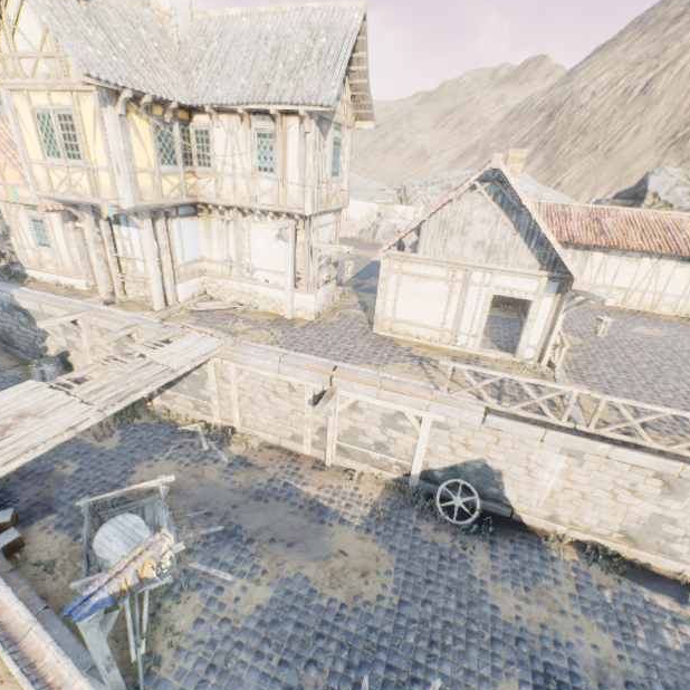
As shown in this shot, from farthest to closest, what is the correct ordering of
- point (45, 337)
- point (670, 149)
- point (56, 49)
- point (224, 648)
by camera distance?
1. point (670, 149)
2. point (45, 337)
3. point (56, 49)
4. point (224, 648)

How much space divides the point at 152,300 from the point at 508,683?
51.2ft

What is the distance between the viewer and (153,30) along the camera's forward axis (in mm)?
11583

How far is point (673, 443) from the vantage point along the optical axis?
8359 mm

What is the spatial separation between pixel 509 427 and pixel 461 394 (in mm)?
1463

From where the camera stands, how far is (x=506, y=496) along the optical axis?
10.3m

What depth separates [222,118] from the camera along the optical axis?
11.8 meters

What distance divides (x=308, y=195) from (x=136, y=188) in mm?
5226

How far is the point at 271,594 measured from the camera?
811cm

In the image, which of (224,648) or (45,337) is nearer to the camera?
(224,648)

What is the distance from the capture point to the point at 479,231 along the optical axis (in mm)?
10901

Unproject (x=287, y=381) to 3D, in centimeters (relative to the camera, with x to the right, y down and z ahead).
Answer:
(-179, 113, 1108)

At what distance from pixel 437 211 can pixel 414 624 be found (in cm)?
1078

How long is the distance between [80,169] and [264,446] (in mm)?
10282

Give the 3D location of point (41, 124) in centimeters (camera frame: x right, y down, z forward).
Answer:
(-896, -652, 1046)

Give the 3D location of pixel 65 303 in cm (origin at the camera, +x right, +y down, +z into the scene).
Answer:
(-1076, -161, 1361)

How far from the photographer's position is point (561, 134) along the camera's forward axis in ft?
183

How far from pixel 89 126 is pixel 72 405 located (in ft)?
25.6

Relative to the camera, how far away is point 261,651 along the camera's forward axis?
23.5ft

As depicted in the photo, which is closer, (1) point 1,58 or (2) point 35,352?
(1) point 1,58

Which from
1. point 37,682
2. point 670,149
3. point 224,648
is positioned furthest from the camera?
point 670,149

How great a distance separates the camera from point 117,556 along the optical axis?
22.6 feet

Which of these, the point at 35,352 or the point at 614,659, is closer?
the point at 614,659
